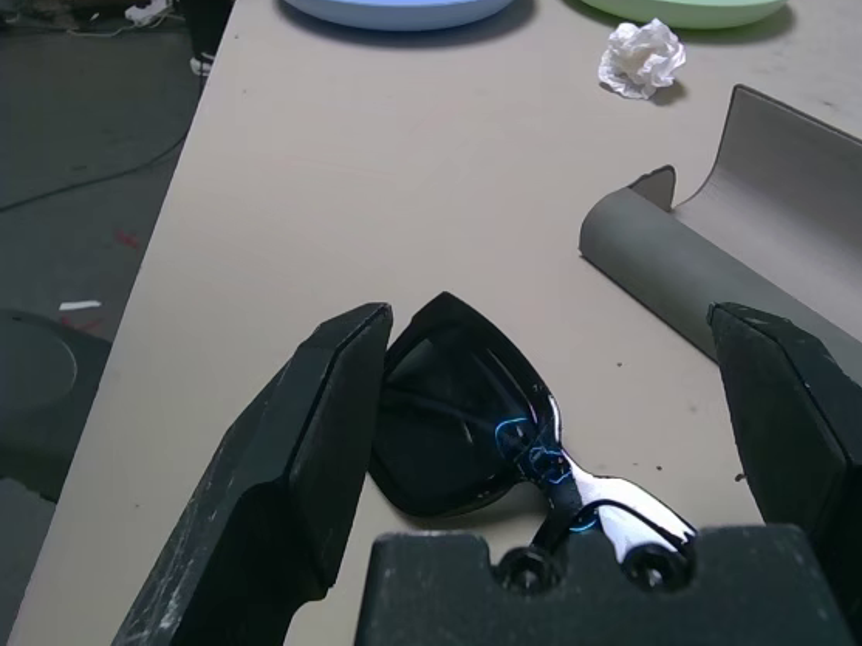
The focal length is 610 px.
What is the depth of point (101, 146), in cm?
161.2
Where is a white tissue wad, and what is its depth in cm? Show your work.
Pixel: (641, 58)
Endpoints: (621, 95), (661, 22)
Size in the image = √((661 - 621)² + (95 - 22)²) = 83 px
Actual size ≈ 4.4 cm
Distance = focal length · actual size / size in the image = 610 · 4.4 / 83 = 32.3 cm
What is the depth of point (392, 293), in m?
0.223
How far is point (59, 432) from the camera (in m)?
0.334
